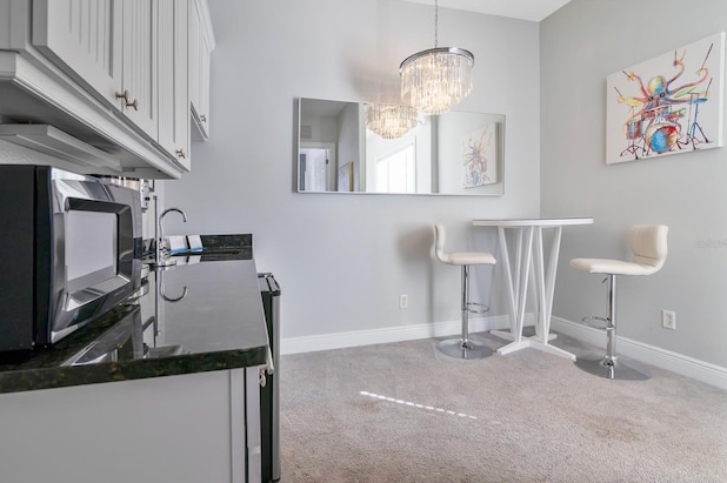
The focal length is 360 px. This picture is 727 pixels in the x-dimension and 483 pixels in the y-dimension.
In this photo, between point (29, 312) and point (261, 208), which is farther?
point (261, 208)

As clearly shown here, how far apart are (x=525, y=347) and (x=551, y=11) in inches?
117

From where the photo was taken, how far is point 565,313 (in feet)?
10.6

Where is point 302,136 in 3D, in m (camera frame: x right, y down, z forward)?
(-0.47, -0.81, 2.75)

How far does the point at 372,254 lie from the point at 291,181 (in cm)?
89

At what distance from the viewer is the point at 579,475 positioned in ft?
4.73

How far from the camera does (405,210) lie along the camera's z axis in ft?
10.1

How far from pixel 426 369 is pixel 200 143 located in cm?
227

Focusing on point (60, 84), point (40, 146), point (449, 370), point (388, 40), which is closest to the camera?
point (60, 84)

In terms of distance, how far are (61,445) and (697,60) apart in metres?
3.39

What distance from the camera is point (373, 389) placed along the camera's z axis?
2179 mm

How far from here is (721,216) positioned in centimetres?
216

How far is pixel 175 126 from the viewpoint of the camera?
4.65ft

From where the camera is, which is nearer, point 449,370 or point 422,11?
point 449,370

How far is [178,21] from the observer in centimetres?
142

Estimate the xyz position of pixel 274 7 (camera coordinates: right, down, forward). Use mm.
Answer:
(-673, -1771, 2710)

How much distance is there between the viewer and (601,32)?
9.43 feet

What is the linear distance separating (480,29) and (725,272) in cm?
262

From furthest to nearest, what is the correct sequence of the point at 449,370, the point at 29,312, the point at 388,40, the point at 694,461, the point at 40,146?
the point at 388,40
the point at 449,370
the point at 694,461
the point at 40,146
the point at 29,312

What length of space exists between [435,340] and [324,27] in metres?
2.72

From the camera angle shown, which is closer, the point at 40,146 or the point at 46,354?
the point at 46,354

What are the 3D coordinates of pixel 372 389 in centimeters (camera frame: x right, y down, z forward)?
(5, 91, 218)

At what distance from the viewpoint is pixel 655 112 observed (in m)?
2.48
